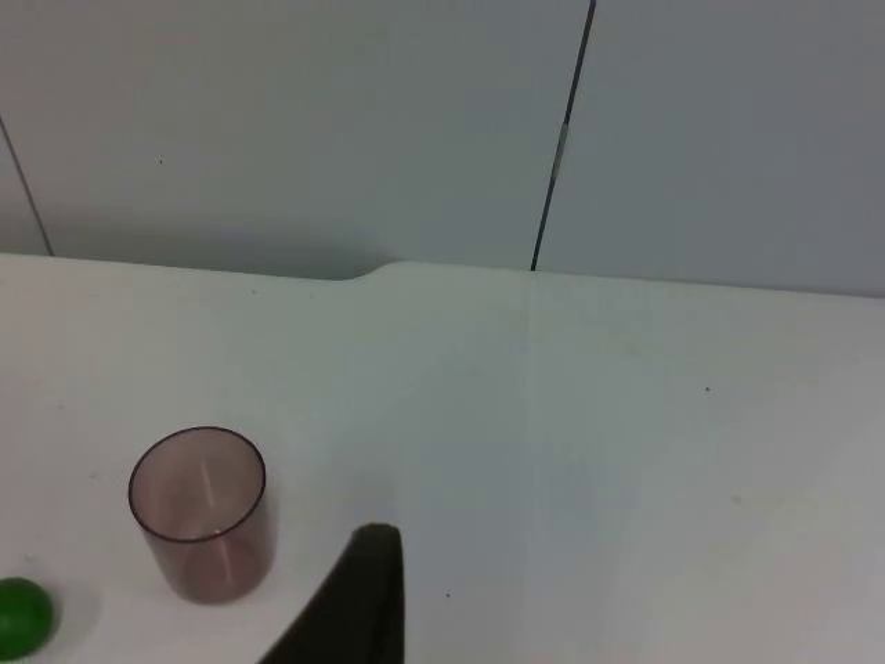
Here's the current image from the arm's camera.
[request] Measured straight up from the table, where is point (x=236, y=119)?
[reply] 13.1 cm
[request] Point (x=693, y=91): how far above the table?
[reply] 18.4 cm
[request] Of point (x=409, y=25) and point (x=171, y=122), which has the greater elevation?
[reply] point (x=409, y=25)
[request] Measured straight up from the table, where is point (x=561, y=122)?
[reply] 15.1 cm
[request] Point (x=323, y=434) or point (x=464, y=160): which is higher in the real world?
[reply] point (x=464, y=160)
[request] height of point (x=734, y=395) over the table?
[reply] 0.0 cm
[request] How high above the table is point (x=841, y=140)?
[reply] 15.5 cm
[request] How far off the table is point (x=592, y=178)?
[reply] 10.5 cm
